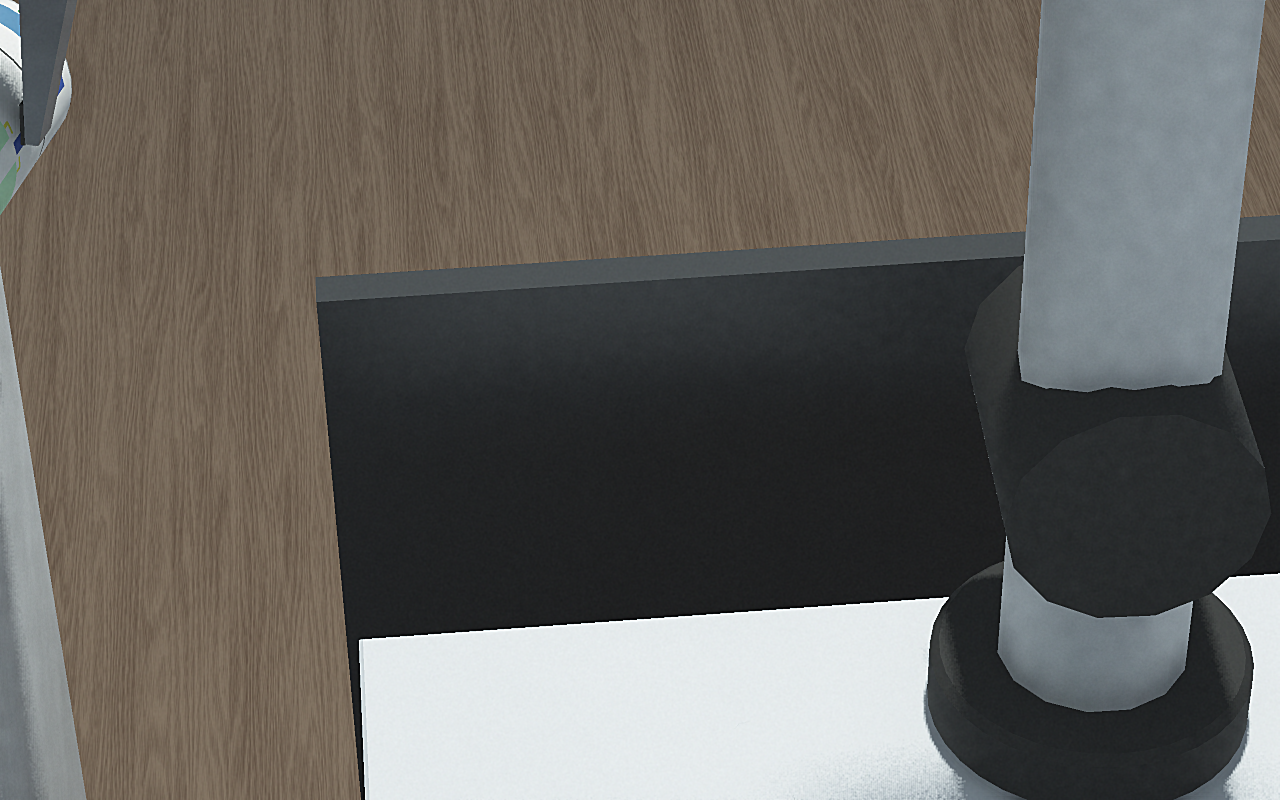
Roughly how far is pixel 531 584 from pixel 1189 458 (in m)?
0.457

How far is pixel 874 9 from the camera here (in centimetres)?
336.5

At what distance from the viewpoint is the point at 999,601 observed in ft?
4.923

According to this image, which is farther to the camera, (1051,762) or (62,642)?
(62,642)

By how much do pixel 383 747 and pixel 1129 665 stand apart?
1.086 feet

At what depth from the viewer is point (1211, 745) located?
56.64 inches

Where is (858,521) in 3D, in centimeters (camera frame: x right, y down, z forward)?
(11.1, 6.2, 168.7)

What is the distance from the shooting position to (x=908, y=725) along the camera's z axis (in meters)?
1.489

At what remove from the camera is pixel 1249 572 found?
173.3 cm

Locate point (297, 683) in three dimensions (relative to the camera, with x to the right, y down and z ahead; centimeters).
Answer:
(-26.7, 22.1, 259.4)

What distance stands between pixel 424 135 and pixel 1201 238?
6.418ft

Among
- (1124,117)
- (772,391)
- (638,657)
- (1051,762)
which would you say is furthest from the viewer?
(772,391)

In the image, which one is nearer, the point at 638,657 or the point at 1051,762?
the point at 1051,762

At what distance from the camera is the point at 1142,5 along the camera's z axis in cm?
122.5

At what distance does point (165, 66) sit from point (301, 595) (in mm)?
815

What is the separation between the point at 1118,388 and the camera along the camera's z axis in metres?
1.334

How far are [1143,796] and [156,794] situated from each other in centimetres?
121.8

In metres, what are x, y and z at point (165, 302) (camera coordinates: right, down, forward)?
(-0.426, -0.088, 2.988)

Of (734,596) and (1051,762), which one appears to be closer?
(1051,762)

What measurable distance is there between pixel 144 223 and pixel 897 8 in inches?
31.76

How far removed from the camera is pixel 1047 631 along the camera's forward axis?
142.6 centimetres

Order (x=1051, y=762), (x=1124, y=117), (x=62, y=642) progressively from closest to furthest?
(x=1124, y=117)
(x=1051, y=762)
(x=62, y=642)

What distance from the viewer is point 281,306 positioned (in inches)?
117.38
